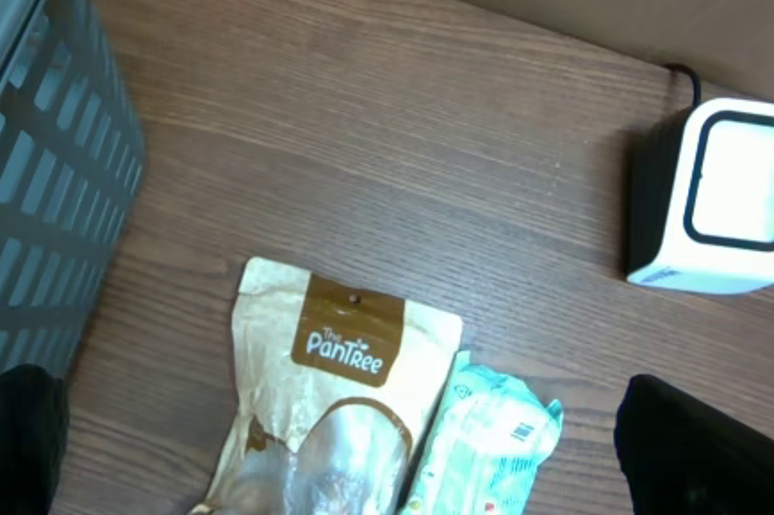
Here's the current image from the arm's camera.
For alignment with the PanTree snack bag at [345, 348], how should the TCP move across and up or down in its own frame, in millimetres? right 5 millimetres, down 177 millimetres
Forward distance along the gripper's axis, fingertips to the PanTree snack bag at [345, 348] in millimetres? 217 millimetres
